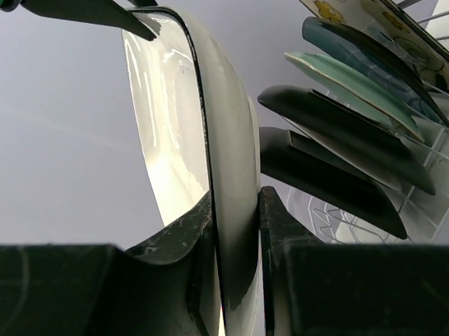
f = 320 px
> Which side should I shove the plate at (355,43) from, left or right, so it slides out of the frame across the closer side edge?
left
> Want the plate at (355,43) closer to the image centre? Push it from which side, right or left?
right
